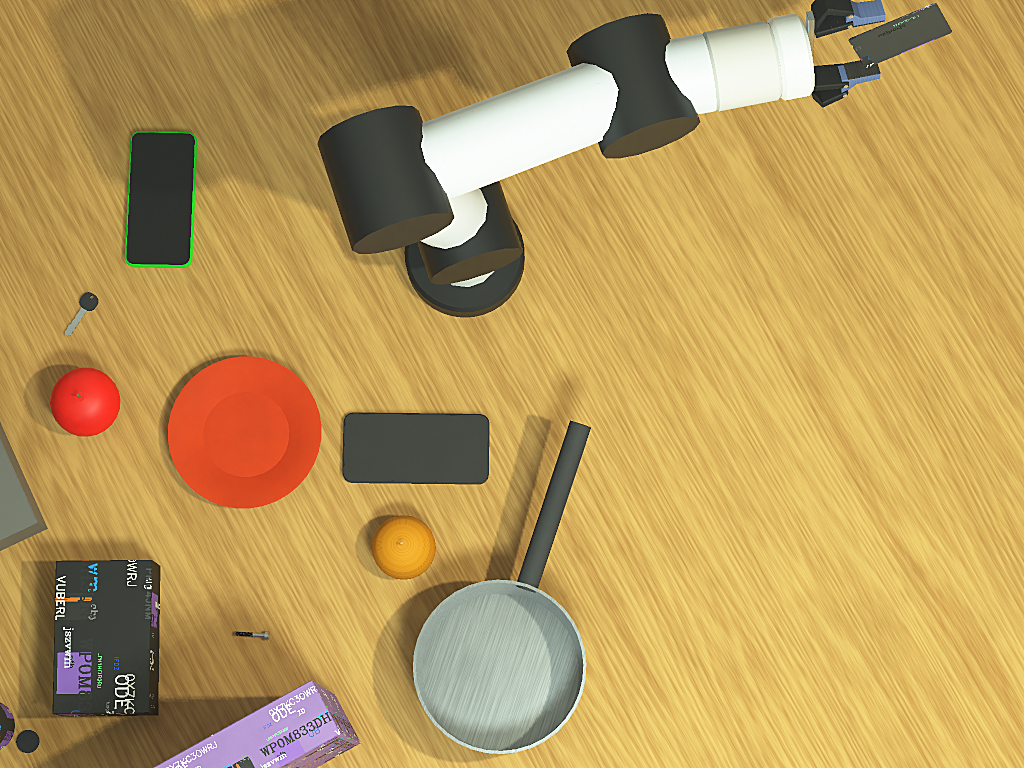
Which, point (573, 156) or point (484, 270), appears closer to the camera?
point (484, 270)

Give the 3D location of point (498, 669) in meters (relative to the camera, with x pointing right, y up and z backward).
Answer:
(-0.014, -0.290, -2.531)

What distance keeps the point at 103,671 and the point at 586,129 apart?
2.421 ft

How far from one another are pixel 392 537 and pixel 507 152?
0.477m

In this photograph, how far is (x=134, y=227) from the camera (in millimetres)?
2609

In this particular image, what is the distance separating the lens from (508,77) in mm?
2642

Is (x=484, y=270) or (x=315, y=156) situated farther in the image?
(x=315, y=156)

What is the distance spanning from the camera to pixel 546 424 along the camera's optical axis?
8.457ft

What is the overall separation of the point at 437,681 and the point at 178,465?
1.132ft

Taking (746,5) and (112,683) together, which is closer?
(112,683)

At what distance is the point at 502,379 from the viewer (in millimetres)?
2586

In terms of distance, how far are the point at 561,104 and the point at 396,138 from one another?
0.159m

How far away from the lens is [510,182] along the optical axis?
262.2 cm

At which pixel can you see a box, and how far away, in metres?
[106, 638], 2.482 metres

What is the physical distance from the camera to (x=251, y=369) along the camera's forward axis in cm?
257.5

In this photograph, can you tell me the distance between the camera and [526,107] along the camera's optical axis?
87.24 inches

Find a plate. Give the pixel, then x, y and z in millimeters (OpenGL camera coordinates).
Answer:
(244, 432), at (-276, -50, -2575)

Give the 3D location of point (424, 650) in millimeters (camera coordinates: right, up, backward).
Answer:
(-88, -269, -2520)

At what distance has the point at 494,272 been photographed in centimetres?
257.0
